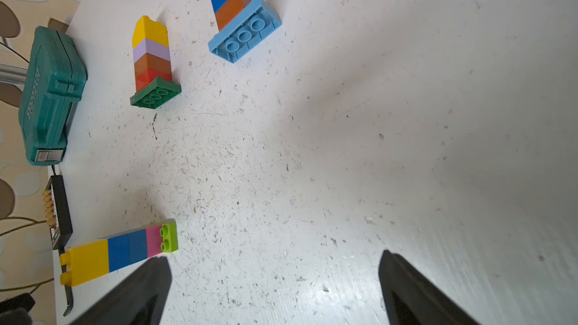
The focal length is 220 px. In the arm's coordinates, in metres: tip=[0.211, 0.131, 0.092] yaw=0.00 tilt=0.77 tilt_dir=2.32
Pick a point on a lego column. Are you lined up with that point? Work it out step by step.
Lego column: pixel (247, 19)
Where the gripper would land if it went straight down: (335, 224)
Offset right in the picture ≈ -0.062 m
Offset up in the picture ≈ 0.156 m
Picture right, in the arm's axes = (cos(yaw), sin(yaw)) = (cos(0.00), sin(0.00)) = (1.000, 0.000)
Picture up, in the arm's axes = (-sin(yaw), cos(yaw)) = (0.000, 1.000)
Move = offset right × picture right + offset up × picture up = -0.062 × (1.000, 0.000) + 0.156 × (0.000, 1.000) = (-0.062, 0.156) m
Target = tip + move = (0.211, 0.131) + (-0.062, 0.156) = (0.149, 0.287) m
Distance to move = √((-0.062)² + 0.156²) = 0.168 m
Lined up (within 0.02 m)? 0.168 ≥ 0.02, so no
